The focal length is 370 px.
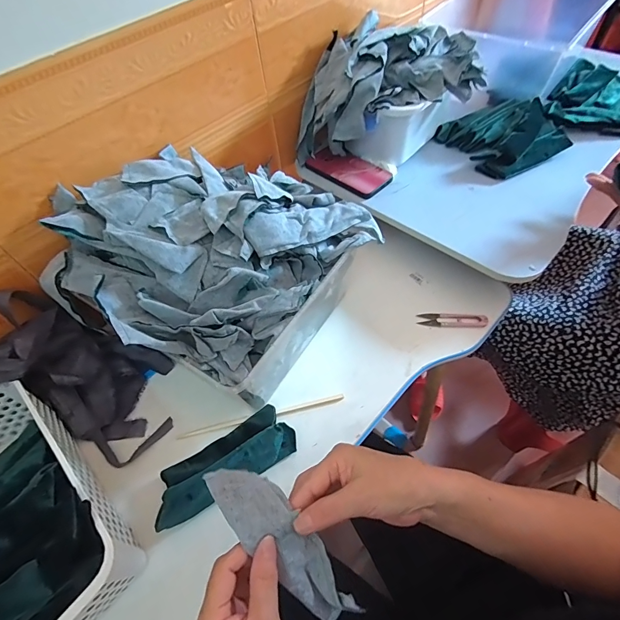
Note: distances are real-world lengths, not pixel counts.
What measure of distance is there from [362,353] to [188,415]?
26.8cm

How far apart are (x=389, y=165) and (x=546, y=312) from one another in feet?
1.440

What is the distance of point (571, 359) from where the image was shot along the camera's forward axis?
2.356 ft

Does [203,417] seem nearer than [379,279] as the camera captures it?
Yes

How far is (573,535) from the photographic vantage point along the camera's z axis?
0.316 m

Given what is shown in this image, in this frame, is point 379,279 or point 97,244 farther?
point 379,279

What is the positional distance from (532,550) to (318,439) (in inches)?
9.94

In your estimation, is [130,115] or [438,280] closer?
[130,115]

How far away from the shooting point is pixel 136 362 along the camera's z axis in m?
0.565

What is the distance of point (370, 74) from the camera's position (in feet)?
1.925

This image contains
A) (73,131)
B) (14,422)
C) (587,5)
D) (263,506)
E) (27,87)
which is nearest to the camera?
(263,506)

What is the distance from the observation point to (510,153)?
66.9 centimetres

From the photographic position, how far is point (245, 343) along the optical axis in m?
0.441

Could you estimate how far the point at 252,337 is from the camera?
0.434m

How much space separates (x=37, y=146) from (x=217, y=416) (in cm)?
40.4

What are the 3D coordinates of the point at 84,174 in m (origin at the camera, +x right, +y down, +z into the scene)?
(-0.304, -0.183, 0.495)

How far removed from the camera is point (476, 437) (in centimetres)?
112.2

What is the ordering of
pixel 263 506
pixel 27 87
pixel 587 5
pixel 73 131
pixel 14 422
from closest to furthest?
pixel 263 506 < pixel 27 87 < pixel 73 131 < pixel 14 422 < pixel 587 5

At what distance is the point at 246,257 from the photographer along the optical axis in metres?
0.431

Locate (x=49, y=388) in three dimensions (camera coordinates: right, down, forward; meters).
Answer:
(-0.354, 0.107, 0.499)

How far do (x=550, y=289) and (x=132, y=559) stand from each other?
2.975 ft

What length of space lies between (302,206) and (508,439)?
0.997 meters

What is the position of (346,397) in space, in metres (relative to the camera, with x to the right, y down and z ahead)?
(0.052, 0.123, 0.517)
